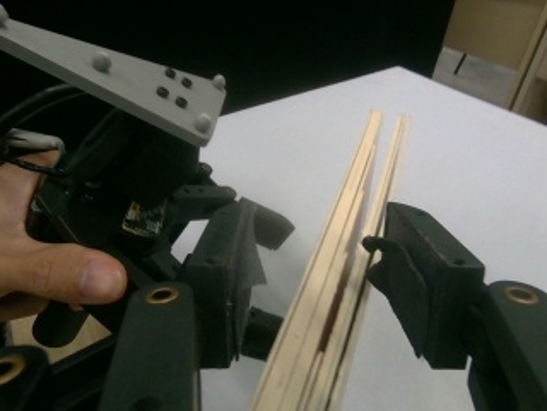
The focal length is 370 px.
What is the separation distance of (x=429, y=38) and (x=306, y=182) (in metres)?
1.27

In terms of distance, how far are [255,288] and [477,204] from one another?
21.2 centimetres

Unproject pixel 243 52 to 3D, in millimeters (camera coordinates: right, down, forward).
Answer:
(-93, -482, 1171)

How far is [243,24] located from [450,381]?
1.13 m

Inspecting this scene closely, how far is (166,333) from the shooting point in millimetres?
57

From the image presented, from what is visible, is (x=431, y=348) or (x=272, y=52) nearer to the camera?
(x=431, y=348)

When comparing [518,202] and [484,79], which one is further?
[484,79]

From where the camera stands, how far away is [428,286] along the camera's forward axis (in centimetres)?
7.5

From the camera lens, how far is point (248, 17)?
112.0 cm

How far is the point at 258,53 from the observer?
47.75 inches

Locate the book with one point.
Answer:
(349, 257)

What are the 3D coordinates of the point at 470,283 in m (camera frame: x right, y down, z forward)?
(0.037, 0.015, 0.069)

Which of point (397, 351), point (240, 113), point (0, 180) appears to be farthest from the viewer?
point (240, 113)

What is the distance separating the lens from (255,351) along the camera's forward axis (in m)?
0.16

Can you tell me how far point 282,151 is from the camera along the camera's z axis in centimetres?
39.3

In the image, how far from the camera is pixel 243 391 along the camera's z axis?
20.8 centimetres

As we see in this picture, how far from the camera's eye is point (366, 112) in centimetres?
45.7

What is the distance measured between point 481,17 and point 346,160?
153.9 cm
